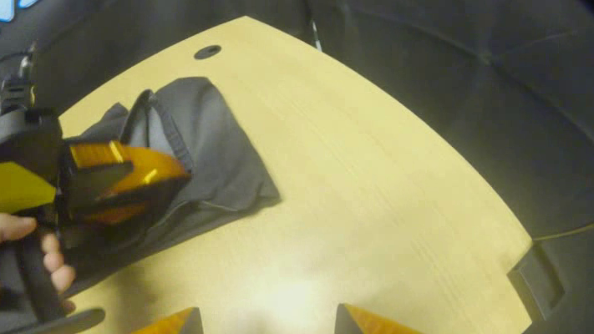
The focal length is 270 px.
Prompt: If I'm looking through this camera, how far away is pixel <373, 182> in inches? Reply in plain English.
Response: 8.8in or so.

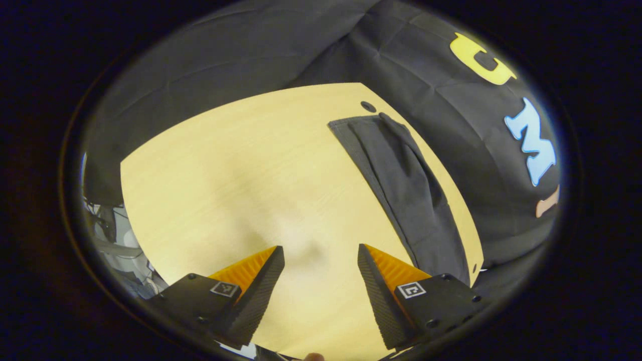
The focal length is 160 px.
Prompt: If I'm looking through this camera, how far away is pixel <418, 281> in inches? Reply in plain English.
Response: 2.4in or so.

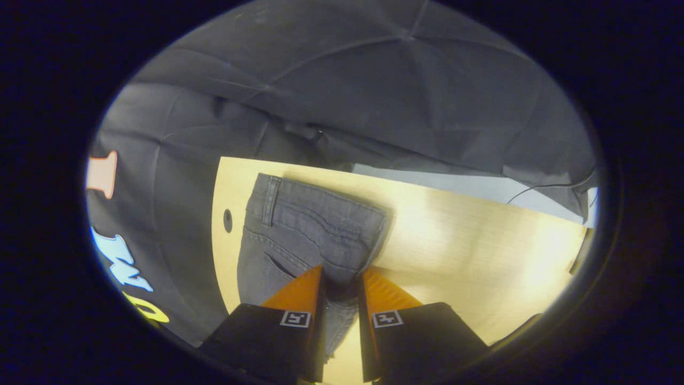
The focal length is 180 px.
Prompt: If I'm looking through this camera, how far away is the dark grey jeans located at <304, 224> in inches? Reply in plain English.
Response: 6.1in or so.

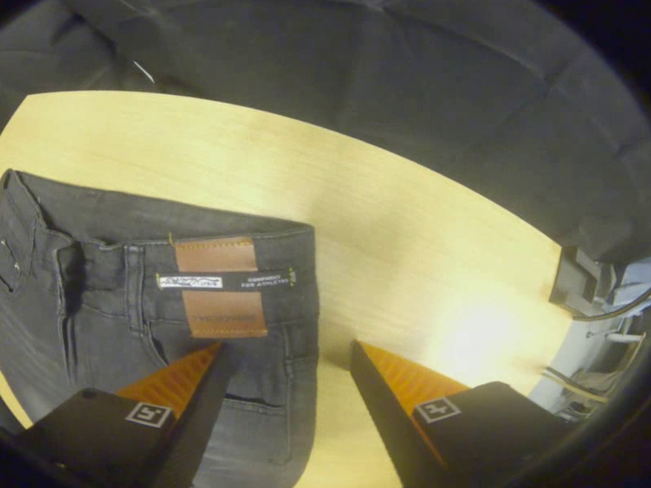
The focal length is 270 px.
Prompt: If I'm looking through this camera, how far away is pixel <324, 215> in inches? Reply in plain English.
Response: 5.6in or so.

